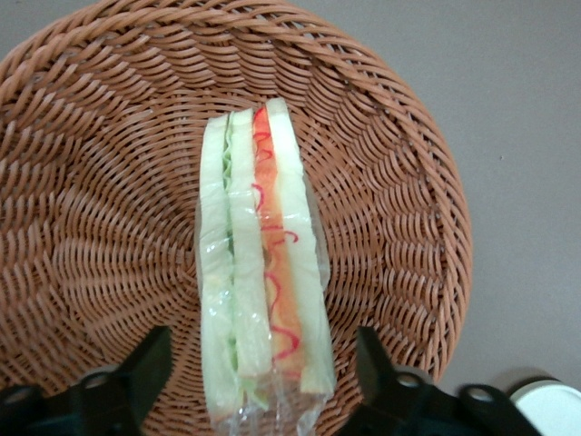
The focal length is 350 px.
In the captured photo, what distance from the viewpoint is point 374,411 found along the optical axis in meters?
0.09

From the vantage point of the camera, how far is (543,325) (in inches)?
10.44

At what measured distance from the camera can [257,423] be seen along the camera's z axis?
0.12 m

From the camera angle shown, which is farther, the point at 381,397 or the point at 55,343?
the point at 55,343

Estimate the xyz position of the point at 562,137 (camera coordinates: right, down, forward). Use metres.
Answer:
(0.184, -0.058, 0.239)

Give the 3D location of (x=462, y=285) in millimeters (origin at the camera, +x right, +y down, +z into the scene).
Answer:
(93, 35, 193)

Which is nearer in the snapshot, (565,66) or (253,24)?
(253,24)

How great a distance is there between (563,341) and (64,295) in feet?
1.20

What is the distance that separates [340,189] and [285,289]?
10.8cm

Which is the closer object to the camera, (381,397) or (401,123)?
(381,397)

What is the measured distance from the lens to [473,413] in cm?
9.2

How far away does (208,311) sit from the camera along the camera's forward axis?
0.14 meters

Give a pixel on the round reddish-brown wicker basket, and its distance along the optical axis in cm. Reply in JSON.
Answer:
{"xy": [92, 227], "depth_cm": 22.8}

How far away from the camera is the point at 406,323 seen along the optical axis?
0.719 feet

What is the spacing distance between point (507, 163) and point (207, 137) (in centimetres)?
20.1

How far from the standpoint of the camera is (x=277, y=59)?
186mm

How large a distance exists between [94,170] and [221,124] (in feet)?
0.30

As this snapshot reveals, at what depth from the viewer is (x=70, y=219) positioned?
22.7 centimetres
